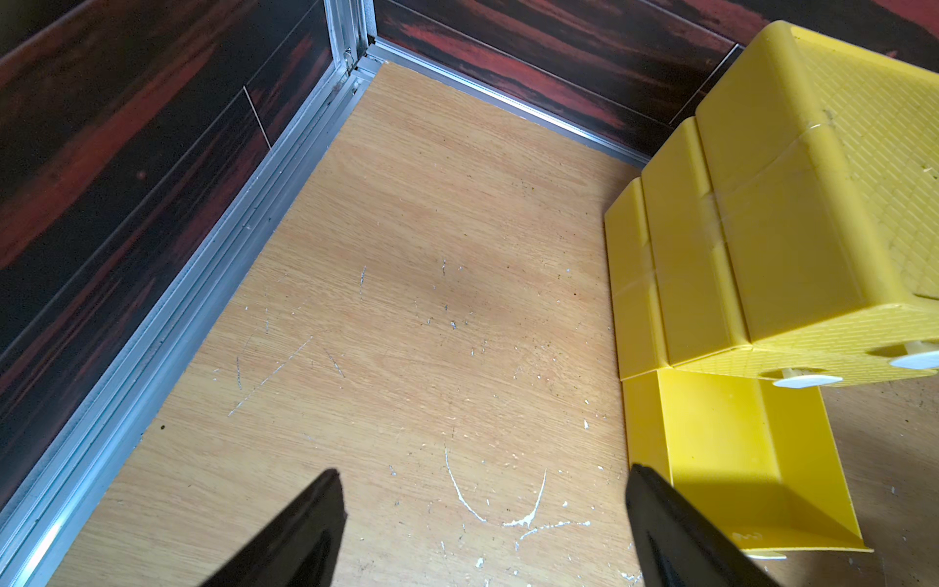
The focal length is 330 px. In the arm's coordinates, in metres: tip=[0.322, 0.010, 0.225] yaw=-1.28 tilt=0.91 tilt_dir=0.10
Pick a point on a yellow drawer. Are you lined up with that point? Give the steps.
Yellow drawer: at (735, 437)
Spot straight below the gripper: (423, 464)
Error right in the image ≈ 0.338 m
Error up in the image ≈ 0.021 m
Image right, in the arm's axes = (cos(yaw), sin(yaw)) = (cos(-1.28), sin(-1.28)) = (0.287, -0.958)
Image up, in the arm's axes = (-sin(yaw), cos(yaw)) = (0.958, 0.287)
Move = error right × image right + error up × image up = 0.338 × (0.287, -0.958) + 0.021 × (0.958, 0.287) = (0.117, -0.318) m
New position = tip + move = (0.322, 0.010) + (0.117, -0.318) = (0.439, -0.308) m
Distance to move = √(0.117² + (-0.318)²) = 0.339 m
Lined up (within 0.02 m)? 0.339 ≥ 0.02, so no
